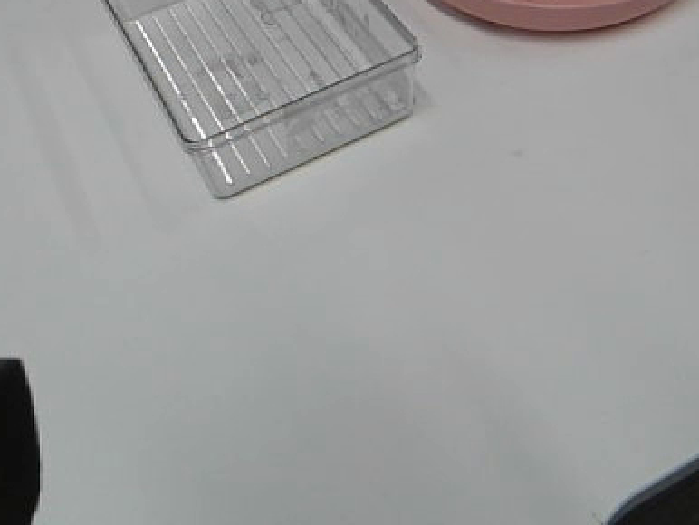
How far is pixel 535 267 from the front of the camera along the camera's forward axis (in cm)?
42.7

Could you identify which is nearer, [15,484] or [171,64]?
[15,484]

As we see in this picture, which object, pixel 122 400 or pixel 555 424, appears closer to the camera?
pixel 555 424

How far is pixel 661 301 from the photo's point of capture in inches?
16.08

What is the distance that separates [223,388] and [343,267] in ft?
0.267

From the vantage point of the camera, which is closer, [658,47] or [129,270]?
[129,270]

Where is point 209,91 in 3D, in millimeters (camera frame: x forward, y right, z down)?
(523, -83, -101)

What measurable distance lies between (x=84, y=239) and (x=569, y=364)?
250 mm

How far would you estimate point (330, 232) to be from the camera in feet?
1.486

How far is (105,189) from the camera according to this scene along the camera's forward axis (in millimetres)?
486

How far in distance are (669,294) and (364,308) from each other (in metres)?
0.141

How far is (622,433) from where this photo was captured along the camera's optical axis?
1.229 ft

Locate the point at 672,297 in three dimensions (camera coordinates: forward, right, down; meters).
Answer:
(0.409, 0.148, 0.016)

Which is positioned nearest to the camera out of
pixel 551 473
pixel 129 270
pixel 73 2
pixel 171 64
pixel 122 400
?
pixel 551 473

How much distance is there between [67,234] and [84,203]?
0.021m

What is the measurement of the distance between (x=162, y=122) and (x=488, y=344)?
9.15 inches

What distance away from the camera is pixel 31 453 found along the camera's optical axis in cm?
12.4

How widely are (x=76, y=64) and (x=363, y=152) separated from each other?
198 mm

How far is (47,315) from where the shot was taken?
17.35 inches

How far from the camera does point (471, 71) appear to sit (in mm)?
510

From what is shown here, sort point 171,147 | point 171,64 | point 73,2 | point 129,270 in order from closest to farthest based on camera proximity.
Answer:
point 129,270
point 171,147
point 171,64
point 73,2

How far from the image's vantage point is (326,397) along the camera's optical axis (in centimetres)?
39.9

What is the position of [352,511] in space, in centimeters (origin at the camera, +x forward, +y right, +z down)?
(36.9, 0.1, 9.9)
